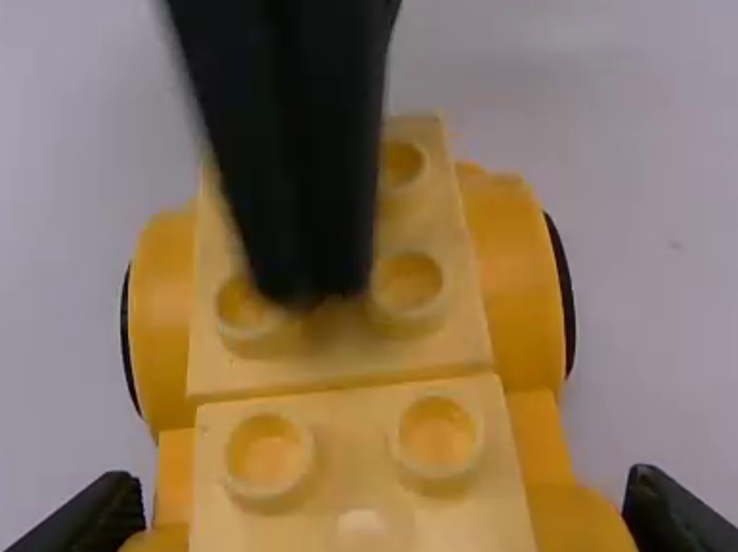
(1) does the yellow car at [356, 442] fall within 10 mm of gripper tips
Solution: No
